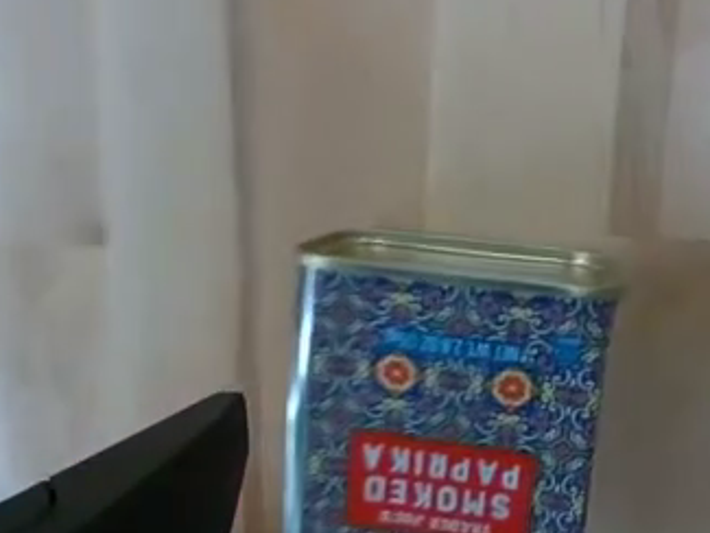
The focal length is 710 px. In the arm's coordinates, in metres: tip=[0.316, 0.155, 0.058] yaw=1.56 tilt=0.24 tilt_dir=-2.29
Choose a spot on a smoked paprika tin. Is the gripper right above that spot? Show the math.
Smoked paprika tin: pixel (448, 444)
Going straight down, the gripper lands at: (501, 372)
Offset right in the image ≈ -0.010 m
Offset up in the image ≈ -0.015 m
Image right, in the arm's axes = (cos(yaw), sin(yaw)) = (cos(1.56), sin(1.56)) = (0.011, 1.000)
Image up, in the arm's axes = (-sin(yaw), cos(yaw)) = (-1.000, 0.011)
Move = offset right × image right + offset up × image up = -0.010 × (0.011, 1.000) + (-0.015) × (-1.000, 0.011) = (0.015, -0.010) m
New position = tip + move = (0.316, 0.155) + (0.015, -0.010) = (0.331, 0.145) m
Distance to move = √(0.015² + (-0.010)²) = 0.018 m
Lined up (within 0.02 m)? 0.018 < 0.02, so yes
